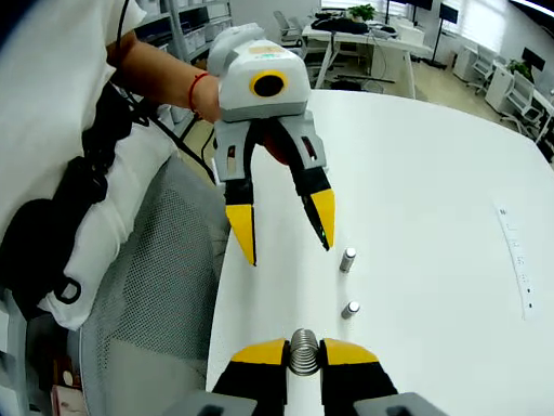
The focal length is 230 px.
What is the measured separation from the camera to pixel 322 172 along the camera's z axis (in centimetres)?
19.5

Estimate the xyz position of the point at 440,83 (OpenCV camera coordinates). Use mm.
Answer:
(2427, -2056, 2480)

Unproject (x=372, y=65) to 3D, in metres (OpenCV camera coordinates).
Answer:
(1.099, -1.812, 2.245)

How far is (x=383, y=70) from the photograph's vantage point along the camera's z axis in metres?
2.255

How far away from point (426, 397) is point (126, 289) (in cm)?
45.0

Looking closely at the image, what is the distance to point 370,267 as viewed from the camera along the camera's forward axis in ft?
1.058

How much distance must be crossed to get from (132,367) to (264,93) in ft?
1.128

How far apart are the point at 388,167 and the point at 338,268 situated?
0.860ft

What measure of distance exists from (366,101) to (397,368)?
714mm

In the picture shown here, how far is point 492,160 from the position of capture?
0.436 m

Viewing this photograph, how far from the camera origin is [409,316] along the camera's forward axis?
263mm

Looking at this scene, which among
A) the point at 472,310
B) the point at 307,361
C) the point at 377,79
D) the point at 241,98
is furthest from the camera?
the point at 377,79

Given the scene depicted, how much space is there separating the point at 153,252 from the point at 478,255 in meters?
0.558

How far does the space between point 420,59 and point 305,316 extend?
5.037 metres

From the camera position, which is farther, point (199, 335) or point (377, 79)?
point (377, 79)

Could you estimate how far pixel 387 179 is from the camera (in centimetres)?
42.5

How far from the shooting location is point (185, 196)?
1.173ft

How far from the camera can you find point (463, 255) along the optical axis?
30.0cm

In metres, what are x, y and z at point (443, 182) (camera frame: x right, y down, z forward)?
(0.362, -0.067, 0.405)

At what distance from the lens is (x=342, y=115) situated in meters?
0.587

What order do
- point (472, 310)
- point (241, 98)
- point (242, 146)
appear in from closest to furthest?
1. point (241, 98)
2. point (242, 146)
3. point (472, 310)

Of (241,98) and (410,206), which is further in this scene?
(410,206)

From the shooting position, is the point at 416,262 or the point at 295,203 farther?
the point at 295,203
